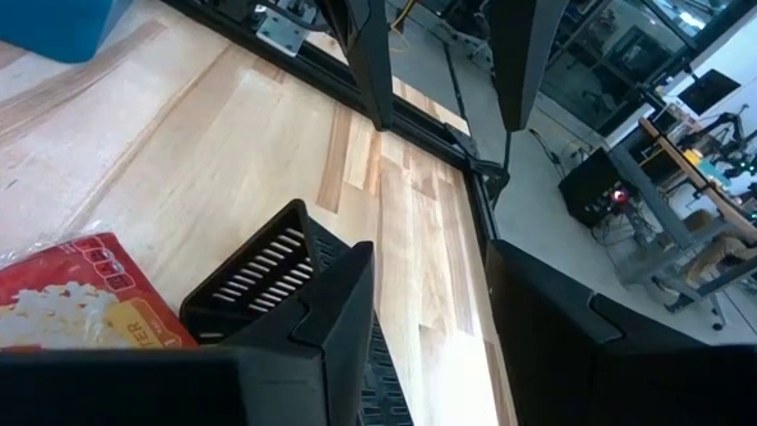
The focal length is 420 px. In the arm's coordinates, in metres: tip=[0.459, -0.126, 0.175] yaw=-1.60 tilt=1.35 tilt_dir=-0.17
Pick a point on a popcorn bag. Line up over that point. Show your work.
Popcorn bag: at (77, 299)
Spot straight below the gripper: below the picture
Error right in the picture: about -0.101 m
Error up in the picture: about 0.055 m
Picture right, in the arm's axes = (cos(yaw), sin(yaw)) = (cos(-1.60), sin(-1.60)) = (-0.029, -1.000)
Picture up, in the arm's axes = (-sin(yaw), cos(yaw)) = (1.000, -0.029)
Move = error right * picture right + error up * picture up = -0.101 * (-0.029, -1.000) + 0.055 * (1.000, -0.029) = (0.058, 0.099) m
Target = tip + move = (0.459, -0.126) + (0.058, 0.099) = (0.517, -0.027) m
Length of the move = sqrt(0.058^2 + 0.099^2) = 0.115 m
Lined up before the move (within 0.02 m)? 0.115 >= 0.02, so no
